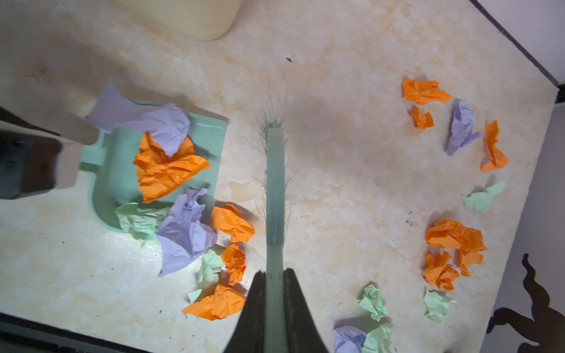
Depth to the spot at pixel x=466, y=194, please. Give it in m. I'd estimate 0.377 m.
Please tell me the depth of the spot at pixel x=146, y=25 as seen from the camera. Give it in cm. About 24.5 cm from the camera.
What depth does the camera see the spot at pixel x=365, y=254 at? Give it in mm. 323 mm from the camera.
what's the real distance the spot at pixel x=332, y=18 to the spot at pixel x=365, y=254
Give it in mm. About 354 mm, straight-line.
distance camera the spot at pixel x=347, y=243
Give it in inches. I'd say 12.4 in.
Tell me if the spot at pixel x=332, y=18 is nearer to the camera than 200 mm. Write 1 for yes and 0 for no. 0
